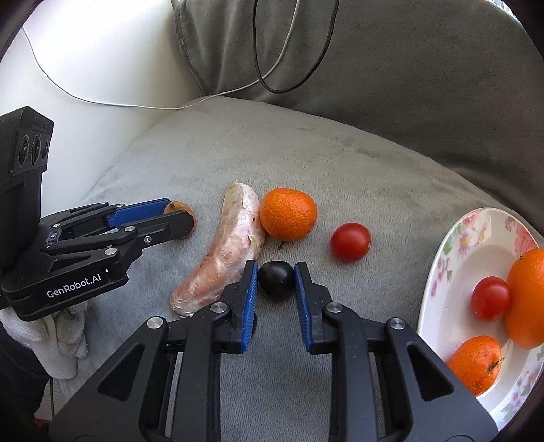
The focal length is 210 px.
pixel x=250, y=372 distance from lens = 9.6 cm.
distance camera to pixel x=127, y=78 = 21.0 cm.
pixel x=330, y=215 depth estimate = 14.8 cm.
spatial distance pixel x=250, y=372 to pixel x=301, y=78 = 28.7 cm.
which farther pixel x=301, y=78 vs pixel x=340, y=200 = Pixel x=301, y=78.
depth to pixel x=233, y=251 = 12.1 cm.
